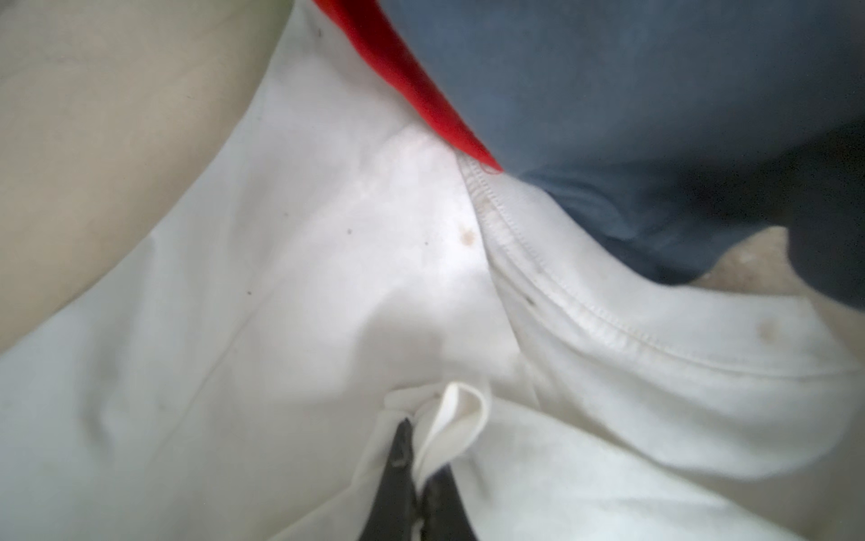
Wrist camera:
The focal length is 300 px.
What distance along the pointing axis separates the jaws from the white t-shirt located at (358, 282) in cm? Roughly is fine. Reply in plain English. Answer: The approach-axis offset between the TCP and the white t-shirt is 3 cm.
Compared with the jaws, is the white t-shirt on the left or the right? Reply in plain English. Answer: The white t-shirt is positioned to the gripper's left.
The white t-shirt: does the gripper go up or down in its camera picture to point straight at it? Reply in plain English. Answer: As shown by the wrist cam, the gripper reaches the white t-shirt in aim by moving up.
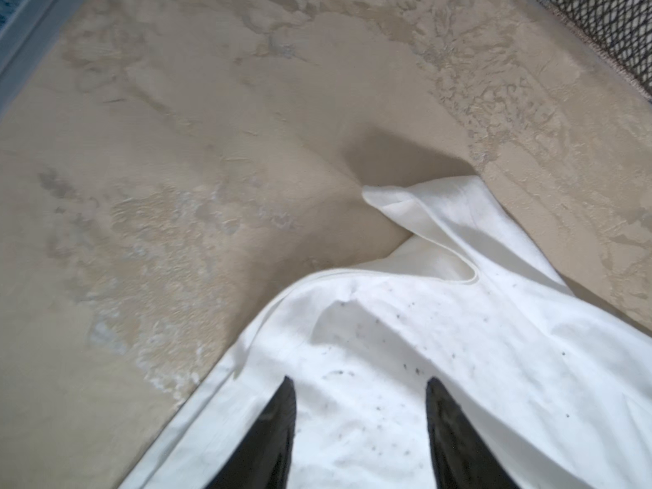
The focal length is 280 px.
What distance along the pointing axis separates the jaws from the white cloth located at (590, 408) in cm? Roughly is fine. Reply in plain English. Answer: The approach-axis offset between the TCP and the white cloth is 7 cm.
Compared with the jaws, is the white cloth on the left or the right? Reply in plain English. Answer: The white cloth is positioned to the gripper's right.
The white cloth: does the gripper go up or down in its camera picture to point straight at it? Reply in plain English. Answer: As shown by the wrist cam, the gripper reaches the white cloth in aim by moving down.
